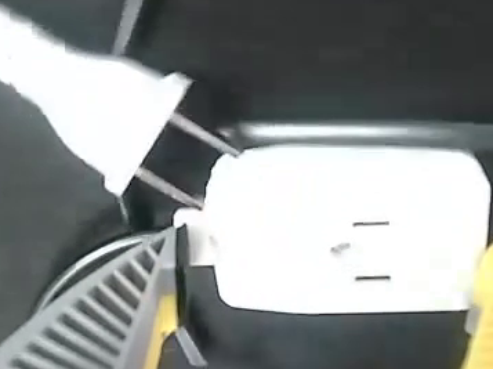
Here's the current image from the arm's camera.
Prompt: Is the white outlet socket at pixel x=348, y=228 narrower than 2 centimeters or not? Return a boolean.
Response: false

Prompt: Moving the white outlet socket at pixel x=348, y=228 toward the white two-prong plug at pixel x=80, y=97: up or down, as seen in the picture?
Response: up

Prompt: Which way, left or right, should the white outlet socket at pixel x=348, y=228 be dragged across the image to reach the white two-prong plug at pixel x=80, y=97?
Response: left

